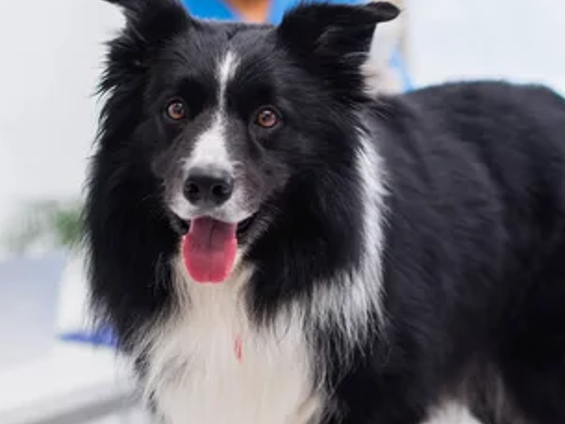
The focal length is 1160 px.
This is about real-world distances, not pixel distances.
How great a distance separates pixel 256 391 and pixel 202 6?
180cm

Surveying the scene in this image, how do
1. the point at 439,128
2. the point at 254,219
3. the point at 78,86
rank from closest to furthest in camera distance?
the point at 254,219, the point at 439,128, the point at 78,86

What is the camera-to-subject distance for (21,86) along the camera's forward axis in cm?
548

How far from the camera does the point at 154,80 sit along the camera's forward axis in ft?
5.42

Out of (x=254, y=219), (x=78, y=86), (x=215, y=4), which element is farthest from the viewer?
(x=78, y=86)

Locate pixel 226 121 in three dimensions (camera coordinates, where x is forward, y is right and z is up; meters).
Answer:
(1.59, -0.08, 0.12)

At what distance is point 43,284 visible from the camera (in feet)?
8.82

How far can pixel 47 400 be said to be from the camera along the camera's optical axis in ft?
8.37

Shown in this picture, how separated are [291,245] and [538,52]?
4.06m

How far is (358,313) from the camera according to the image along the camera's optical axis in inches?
64.8

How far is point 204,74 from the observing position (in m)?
1.59

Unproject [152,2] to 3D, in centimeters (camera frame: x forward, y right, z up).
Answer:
(167, -19, 30)

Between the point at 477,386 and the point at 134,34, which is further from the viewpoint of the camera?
the point at 477,386

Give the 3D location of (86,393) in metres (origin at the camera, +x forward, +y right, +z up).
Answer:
(2.66, -0.45, -0.41)

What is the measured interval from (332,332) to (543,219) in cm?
52

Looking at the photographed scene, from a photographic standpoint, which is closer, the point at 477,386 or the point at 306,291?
the point at 306,291

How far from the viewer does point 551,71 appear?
17.9ft

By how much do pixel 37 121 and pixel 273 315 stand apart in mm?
4153

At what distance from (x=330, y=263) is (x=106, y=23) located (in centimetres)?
450

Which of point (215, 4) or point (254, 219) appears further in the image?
point (215, 4)

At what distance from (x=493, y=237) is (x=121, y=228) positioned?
1.96 feet

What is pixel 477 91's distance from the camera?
200cm

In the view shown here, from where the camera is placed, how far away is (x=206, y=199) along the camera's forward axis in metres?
1.51
